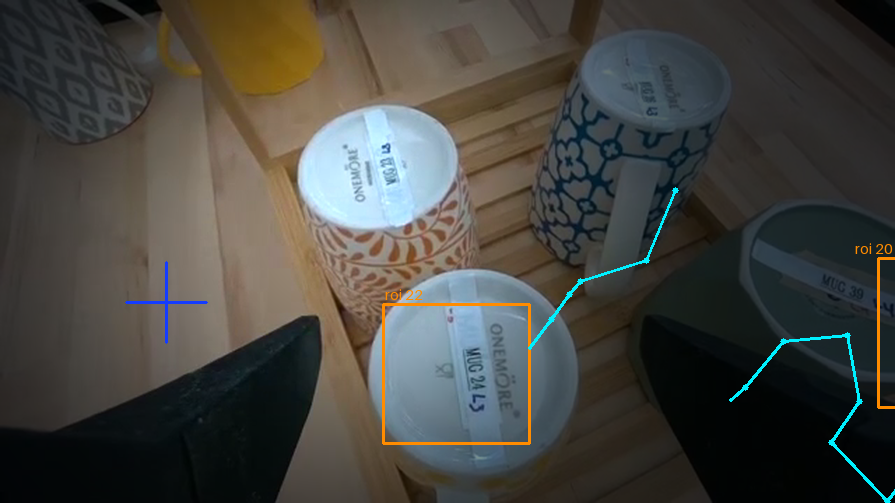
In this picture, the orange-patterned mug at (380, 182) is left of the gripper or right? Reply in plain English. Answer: Left!
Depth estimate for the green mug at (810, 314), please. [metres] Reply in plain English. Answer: About 0.153 m from the camera.
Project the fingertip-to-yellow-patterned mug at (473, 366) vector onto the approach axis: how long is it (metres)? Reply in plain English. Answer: 0.021 m along the approach axis.
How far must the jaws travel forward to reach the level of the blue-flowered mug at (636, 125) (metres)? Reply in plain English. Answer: 0.097 m ahead.
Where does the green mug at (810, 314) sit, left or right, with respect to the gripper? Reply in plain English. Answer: Right, I think.
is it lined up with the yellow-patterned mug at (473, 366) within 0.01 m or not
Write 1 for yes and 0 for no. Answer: 0
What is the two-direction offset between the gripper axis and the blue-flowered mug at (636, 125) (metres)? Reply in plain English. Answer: I'd say 0.069 m right and 0.040 m up.
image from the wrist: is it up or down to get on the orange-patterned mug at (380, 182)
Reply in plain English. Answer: Up, in its own frame.
